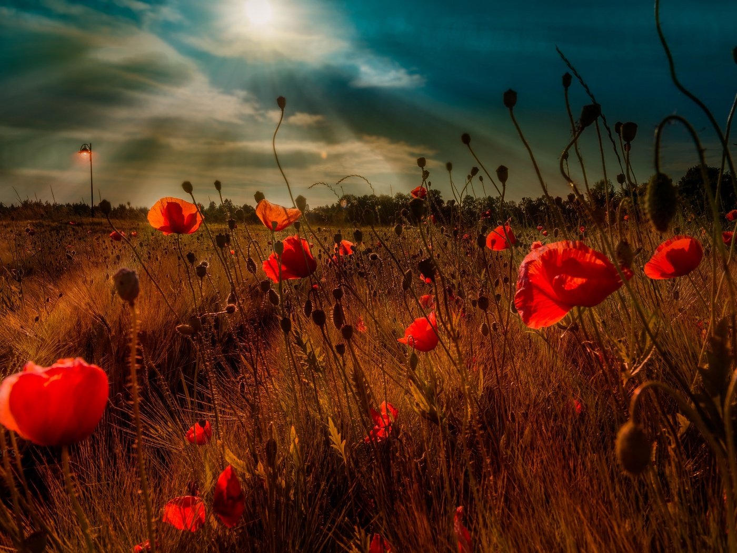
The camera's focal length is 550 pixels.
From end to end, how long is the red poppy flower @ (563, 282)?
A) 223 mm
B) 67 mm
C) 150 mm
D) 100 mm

B

